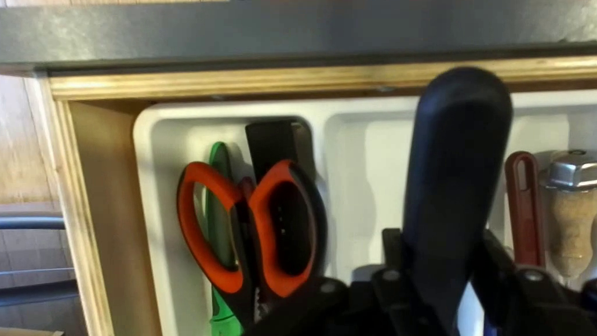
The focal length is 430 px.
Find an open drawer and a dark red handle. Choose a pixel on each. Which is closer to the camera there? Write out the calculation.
Open drawer: pixel (119, 232), depth: about 21.6 cm
Dark red handle: pixel (525, 215), depth: about 26.1 cm
Compare the depths: 21.6 < 26.1
Closer: open drawer
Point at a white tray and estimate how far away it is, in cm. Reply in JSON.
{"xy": [365, 107], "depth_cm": 22.7}
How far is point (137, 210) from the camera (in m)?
0.232
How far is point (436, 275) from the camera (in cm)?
15.4
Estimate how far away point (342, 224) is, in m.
0.279
